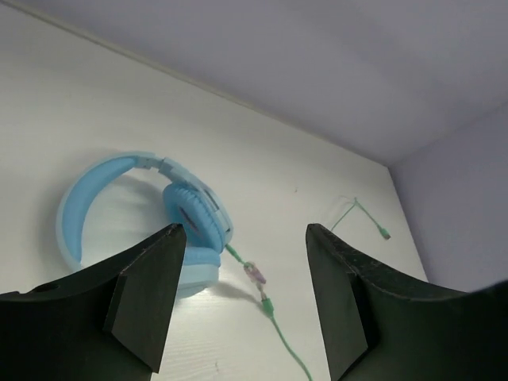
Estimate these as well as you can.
<question>In a horizontally flipped copy of this photo, which side would the headphones at column 193, row 205 be on compared with the padded headband at column 76, row 202, left or right?</question>
<answer>left</answer>
<question>If this photo were flipped horizontally, left to right, would the headphones at column 193, row 205 be on the right or left side of the padded headband at column 76, row 202?</question>
<answer>left</answer>
